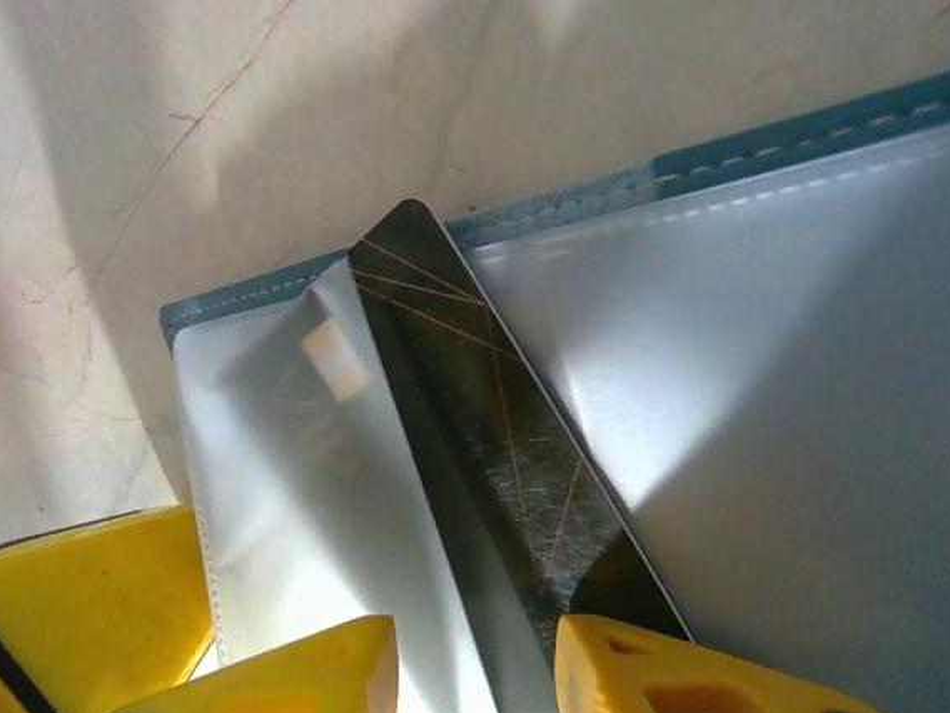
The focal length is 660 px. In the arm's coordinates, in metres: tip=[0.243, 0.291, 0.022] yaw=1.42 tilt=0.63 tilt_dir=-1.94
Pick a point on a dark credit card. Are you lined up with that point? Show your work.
Dark credit card: pixel (476, 451)
Where the gripper would land if it went straight down: (496, 632)
Error right in the picture ≈ -0.002 m
Error up in the picture ≈ 0.029 m
Picture right, in the arm's axes = (cos(yaw), sin(yaw)) = (cos(1.42), sin(1.42)) = (0.150, 0.989)
Picture up, in the arm's axes = (-sin(yaw), cos(yaw)) = (-0.989, 0.150)
Move = error right × picture right + error up × picture up = -0.002 × (0.150, 0.989) + 0.029 × (-0.989, 0.150) = (-0.029, 0.002) m
New position = tip + move = (0.243, 0.291) + (-0.029, 0.002) = (0.214, 0.293) m
Length of the move = √((-0.029)² + 0.002²) = 0.029 m
Lined up (within 0.02 m)? 0.029 ≥ 0.02, so no
